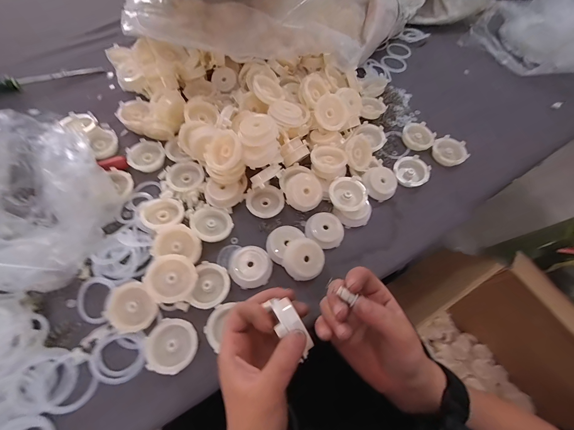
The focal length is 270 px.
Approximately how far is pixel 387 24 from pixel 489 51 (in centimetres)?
30.4

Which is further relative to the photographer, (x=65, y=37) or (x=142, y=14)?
(x=65, y=37)

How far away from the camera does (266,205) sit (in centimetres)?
39.5

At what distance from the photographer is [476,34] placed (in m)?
0.62

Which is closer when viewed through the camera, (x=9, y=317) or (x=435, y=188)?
(x=9, y=317)

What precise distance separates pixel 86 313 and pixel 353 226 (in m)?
0.36

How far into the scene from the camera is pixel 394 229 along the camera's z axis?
1.312 feet

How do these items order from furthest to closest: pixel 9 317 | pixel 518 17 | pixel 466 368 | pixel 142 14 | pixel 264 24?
1. pixel 466 368
2. pixel 518 17
3. pixel 264 24
4. pixel 142 14
5. pixel 9 317

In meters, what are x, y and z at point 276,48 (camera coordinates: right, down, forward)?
(-0.018, -0.290, 0.462)

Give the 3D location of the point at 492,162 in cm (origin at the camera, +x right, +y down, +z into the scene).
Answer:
(62.5, -15.9, 81.1)

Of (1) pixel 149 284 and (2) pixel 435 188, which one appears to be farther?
(2) pixel 435 188

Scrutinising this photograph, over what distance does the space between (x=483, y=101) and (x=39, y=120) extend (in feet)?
3.16

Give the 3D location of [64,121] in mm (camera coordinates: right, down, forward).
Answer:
(-361, -153, 433)

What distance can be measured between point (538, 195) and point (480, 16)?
1269mm

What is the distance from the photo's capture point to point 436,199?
42.7 cm

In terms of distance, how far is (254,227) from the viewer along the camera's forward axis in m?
0.38

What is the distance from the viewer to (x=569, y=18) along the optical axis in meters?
0.52

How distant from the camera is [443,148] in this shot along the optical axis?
45.4 centimetres

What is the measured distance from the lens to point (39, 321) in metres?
0.30

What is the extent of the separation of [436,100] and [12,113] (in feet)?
3.15

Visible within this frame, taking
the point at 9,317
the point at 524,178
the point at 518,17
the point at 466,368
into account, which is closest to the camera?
the point at 9,317

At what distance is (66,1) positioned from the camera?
0.62 meters

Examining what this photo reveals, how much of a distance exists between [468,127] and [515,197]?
1.06 metres
